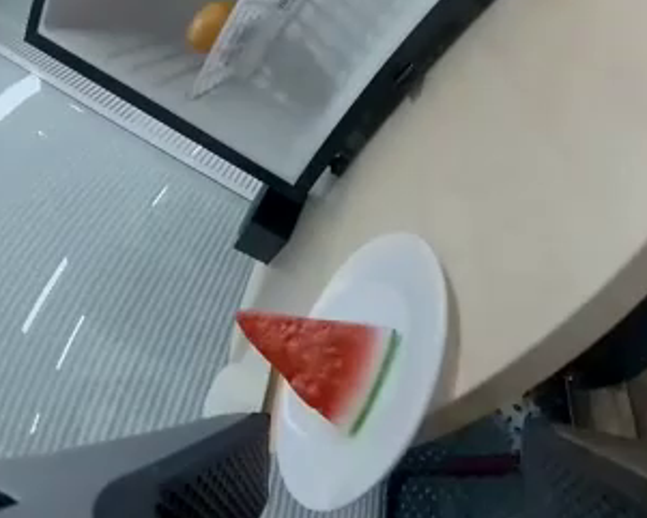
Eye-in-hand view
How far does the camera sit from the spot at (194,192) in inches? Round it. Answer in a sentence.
Its depth is about 41 inches.
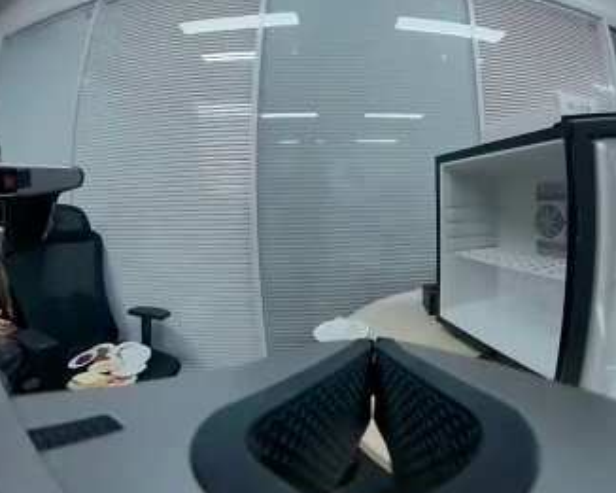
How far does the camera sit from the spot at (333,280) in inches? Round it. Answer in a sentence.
Its depth is about 54 inches.
